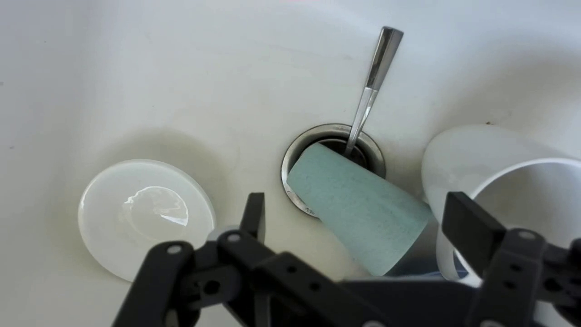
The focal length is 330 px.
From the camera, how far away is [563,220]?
0.791 feet

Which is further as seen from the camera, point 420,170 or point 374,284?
point 420,170

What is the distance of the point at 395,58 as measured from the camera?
12.69 inches

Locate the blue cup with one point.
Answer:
(335, 181)

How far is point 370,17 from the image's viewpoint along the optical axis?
307 millimetres

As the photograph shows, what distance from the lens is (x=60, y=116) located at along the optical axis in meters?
0.319

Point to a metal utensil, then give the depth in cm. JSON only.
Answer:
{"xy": [378, 68], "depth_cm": 32.4}

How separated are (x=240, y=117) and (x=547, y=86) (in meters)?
0.293

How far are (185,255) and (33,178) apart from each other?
29.8cm

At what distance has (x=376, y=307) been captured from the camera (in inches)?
3.26

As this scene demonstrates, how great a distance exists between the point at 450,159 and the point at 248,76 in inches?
8.02

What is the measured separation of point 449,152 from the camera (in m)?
0.278

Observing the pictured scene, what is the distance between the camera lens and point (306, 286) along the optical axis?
8.5cm

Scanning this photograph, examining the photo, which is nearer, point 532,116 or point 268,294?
point 268,294

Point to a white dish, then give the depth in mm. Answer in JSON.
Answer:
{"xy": [145, 217], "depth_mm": 370}

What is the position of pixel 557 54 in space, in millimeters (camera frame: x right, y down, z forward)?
(232, -98, 294)

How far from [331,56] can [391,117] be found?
8.8 centimetres

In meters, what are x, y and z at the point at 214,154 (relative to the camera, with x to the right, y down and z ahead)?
(-0.087, -0.012, 0.365)

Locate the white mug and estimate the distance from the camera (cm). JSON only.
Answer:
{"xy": [463, 155], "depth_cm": 25.6}

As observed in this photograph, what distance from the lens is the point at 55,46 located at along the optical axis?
29.0 centimetres

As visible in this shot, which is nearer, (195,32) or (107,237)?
(195,32)
